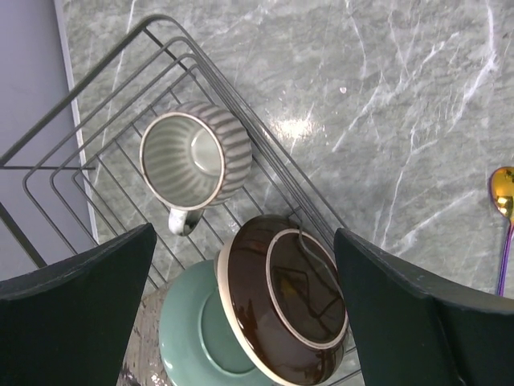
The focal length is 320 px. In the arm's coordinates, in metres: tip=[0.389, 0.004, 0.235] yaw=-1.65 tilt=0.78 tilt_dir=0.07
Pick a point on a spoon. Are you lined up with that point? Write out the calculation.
Spoon: pixel (502, 178)
Spot straight below the gripper: (280, 188)
Error right in the picture ≈ 0.231 m
Error up in the picture ≈ 0.016 m
Picture right, in the arm's axes = (cos(yaw), sin(yaw)) = (cos(-1.65), sin(-1.65)) = (-0.079, -0.997)
Picture up, in the arm's axes = (-sin(yaw), cos(yaw)) = (0.997, -0.079)
Move = error right × picture right + error up × picture up = 0.231 × (-0.079, -0.997) + 0.016 × (0.997, -0.079) = (-0.002, -0.232) m
Target = tip + move = (0.389, 0.004) + (-0.002, -0.232) = (0.387, -0.228) m
Distance to move = √((-0.002)² + (-0.232)²) = 0.232 m
Lined up (within 0.02 m)? 0.232 ≥ 0.02, so no
